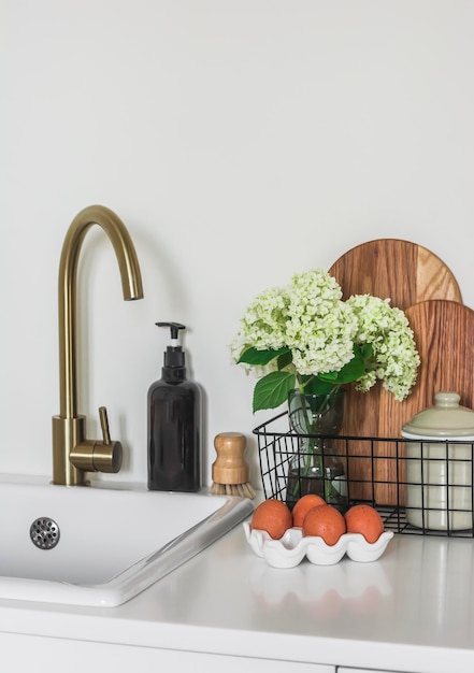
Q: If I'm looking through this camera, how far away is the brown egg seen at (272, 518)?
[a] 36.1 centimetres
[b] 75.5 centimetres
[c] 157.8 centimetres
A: [c]
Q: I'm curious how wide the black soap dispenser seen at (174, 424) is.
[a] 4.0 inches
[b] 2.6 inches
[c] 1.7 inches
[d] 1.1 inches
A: [b]
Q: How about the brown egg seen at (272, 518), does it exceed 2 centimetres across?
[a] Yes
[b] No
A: [a]
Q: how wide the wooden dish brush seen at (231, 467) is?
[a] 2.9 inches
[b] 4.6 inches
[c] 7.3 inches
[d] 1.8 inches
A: [d]
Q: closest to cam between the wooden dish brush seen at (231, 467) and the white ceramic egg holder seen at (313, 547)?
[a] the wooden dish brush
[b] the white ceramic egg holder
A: [b]
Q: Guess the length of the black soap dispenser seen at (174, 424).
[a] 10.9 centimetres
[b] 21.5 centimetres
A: [b]
